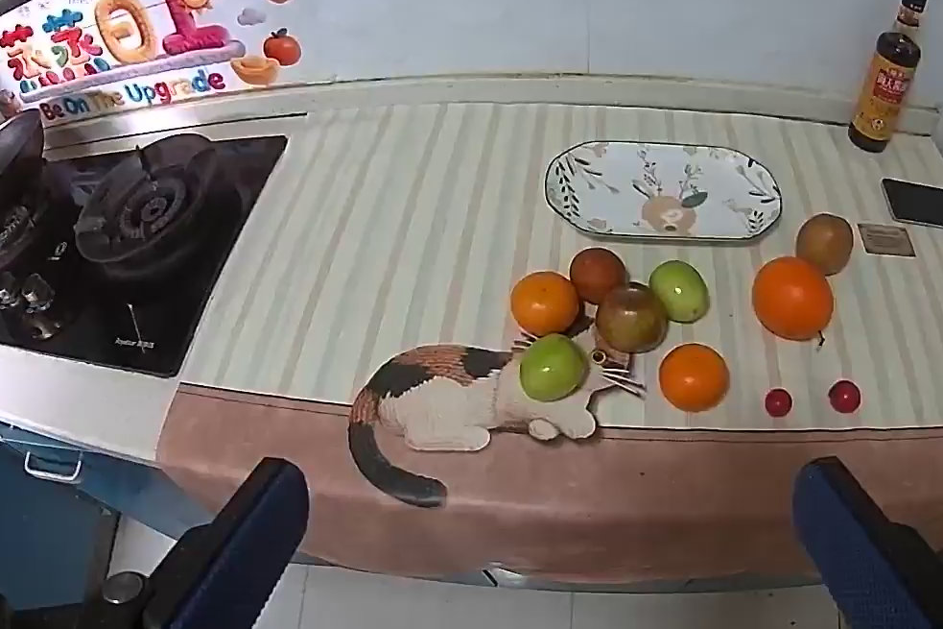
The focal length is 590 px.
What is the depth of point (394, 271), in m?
0.637
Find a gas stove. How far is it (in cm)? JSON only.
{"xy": [114, 251], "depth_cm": 63.8}
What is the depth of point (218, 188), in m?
0.729
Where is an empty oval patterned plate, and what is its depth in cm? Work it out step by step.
Location: (663, 193)
Opposite edges: (543, 187), (782, 196)
Size in pixels = sqrt((782 - 543)^2 + (196 - 187)^2) = 239 px
Physical size: about 28.6 cm
Depth = focal length * physical size / size in pixels = 590 * 28.6 / 239 = 70.6 cm
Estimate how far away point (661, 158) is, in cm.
71.6
